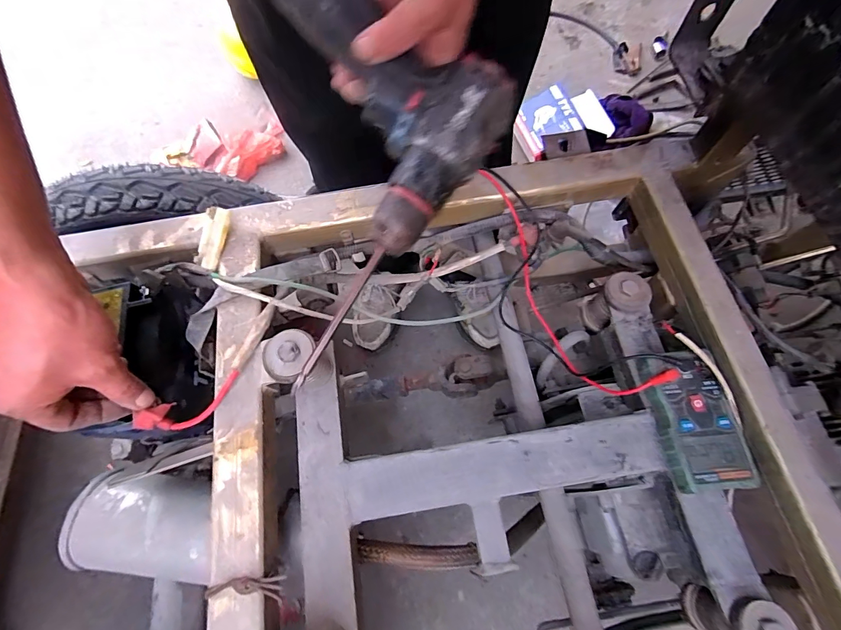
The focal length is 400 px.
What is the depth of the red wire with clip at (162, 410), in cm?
33.0
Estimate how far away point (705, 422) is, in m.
0.315
